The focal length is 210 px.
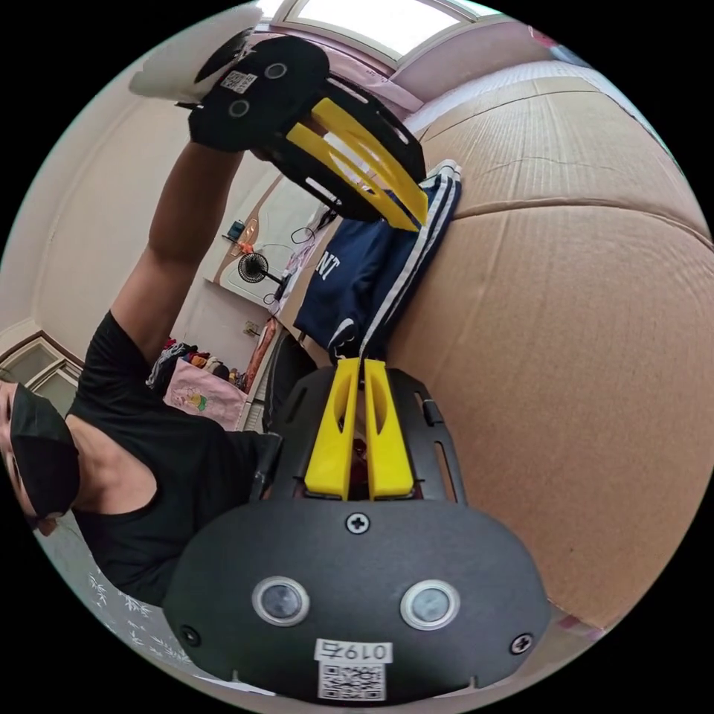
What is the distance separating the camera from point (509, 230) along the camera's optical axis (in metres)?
0.387

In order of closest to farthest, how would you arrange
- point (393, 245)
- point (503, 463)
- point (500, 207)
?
point (503, 463) → point (500, 207) → point (393, 245)

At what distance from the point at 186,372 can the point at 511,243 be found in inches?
199.89

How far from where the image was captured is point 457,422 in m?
0.408

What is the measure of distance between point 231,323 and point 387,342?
532.2cm

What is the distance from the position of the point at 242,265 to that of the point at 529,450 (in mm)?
4315

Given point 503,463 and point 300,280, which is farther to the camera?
point 300,280

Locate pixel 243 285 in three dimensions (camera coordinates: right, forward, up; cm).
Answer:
(-258.7, 408.9, 190.8)

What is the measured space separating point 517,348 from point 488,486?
0.885 feet

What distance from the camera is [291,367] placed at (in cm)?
207.3

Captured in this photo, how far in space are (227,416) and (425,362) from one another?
4.807m

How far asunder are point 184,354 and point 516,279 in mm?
5582

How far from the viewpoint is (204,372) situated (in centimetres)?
366.4

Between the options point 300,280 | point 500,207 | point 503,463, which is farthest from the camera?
point 300,280

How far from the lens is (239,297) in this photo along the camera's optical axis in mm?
4491

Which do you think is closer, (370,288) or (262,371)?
(370,288)

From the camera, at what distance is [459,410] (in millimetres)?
413

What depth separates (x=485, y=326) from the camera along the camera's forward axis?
411 millimetres

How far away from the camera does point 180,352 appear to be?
12.308 feet

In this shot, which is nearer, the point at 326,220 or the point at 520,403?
the point at 520,403

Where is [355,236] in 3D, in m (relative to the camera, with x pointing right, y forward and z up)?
(-0.013, 0.954, 0.691)

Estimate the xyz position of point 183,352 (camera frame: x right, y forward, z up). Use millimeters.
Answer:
(-4046, 3822, 401)

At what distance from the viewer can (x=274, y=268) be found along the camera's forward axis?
412.8 centimetres
